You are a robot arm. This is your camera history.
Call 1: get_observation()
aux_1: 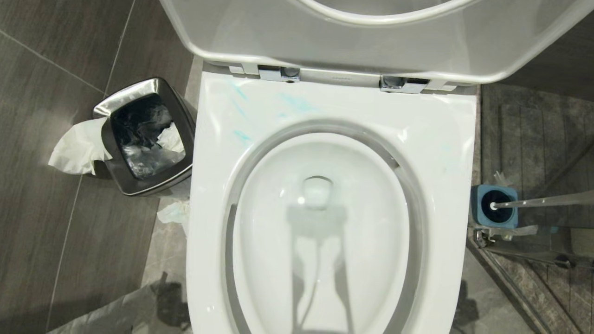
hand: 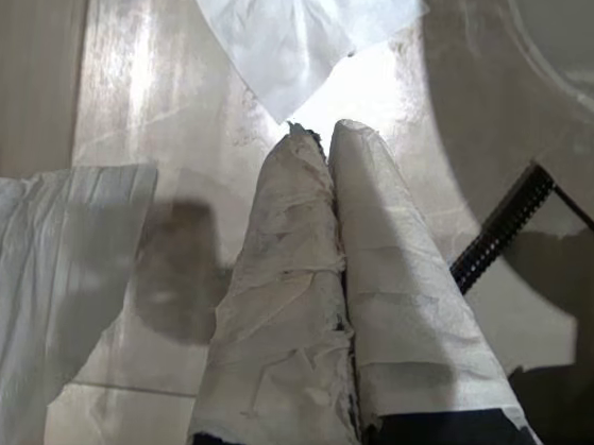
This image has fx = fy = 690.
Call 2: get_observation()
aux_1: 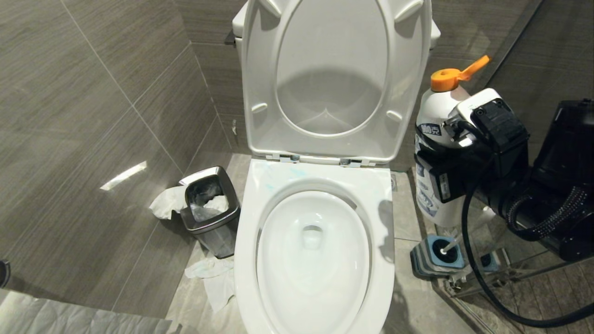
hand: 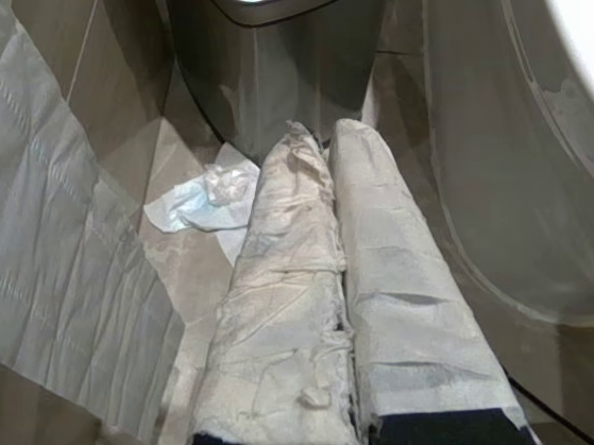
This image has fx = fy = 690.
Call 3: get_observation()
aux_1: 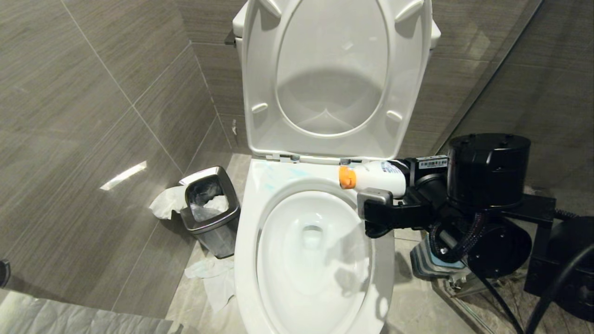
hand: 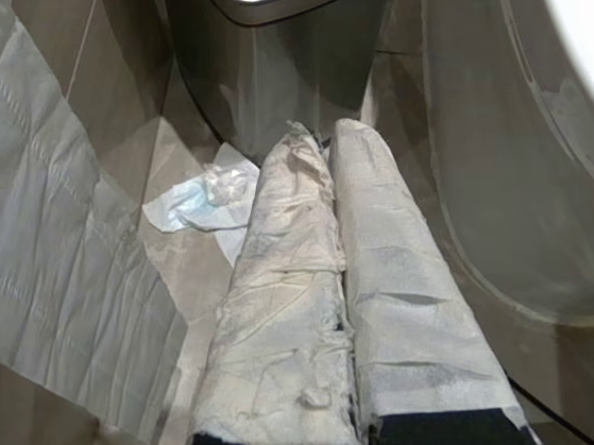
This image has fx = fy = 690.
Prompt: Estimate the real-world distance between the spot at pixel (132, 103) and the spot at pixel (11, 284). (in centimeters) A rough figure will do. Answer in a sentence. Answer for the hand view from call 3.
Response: Taking depth into account, the spot at pixel (132, 103) and the spot at pixel (11, 284) are 51 centimetres apart.

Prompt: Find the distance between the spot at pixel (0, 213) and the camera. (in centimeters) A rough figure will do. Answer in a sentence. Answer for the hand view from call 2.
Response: The spot at pixel (0, 213) appears at a camera distance of 23 centimetres.

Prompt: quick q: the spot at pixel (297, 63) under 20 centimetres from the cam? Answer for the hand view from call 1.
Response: no

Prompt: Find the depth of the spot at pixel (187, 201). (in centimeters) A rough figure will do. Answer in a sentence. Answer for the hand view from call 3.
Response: The estimated depth of the spot at pixel (187, 201) from the camera is 81 centimetres.

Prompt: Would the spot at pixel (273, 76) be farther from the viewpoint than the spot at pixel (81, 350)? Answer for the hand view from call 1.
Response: yes

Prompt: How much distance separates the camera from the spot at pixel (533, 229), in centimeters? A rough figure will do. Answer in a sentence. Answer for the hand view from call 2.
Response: The distance between the lens and the spot at pixel (533, 229) is 69 centimetres.

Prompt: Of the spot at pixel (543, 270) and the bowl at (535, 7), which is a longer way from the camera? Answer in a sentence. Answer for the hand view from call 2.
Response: In terms of distance to the camera, between the spot at pixel (543, 270) and the bowl at (535, 7) the larger belongs to the spot at pixel (543, 270).

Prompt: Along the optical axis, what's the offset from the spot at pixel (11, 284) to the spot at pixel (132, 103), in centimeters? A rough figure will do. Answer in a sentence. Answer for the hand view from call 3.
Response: The depth gap between the spot at pixel (11, 284) and the farther spot at pixel (132, 103) is 48 centimetres.

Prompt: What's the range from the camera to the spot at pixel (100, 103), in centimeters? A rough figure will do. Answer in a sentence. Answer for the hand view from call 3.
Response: Looking through the camera, the spot at pixel (100, 103) is about 62 centimetres away.

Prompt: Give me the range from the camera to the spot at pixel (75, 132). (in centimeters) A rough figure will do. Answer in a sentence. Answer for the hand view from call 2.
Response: Relative to the camera, the spot at pixel (75, 132) sits at a depth of 28 centimetres.

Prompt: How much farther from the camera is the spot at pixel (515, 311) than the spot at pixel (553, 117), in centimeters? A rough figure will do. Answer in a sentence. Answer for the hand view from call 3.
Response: The depth of the spot at pixel (515, 311) minus the depth of the spot at pixel (553, 117) comes out to 35 centimetres.

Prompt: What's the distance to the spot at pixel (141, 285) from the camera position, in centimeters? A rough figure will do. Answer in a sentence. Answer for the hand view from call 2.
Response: Relative to the camera, the spot at pixel (141, 285) sits at a depth of 43 centimetres.

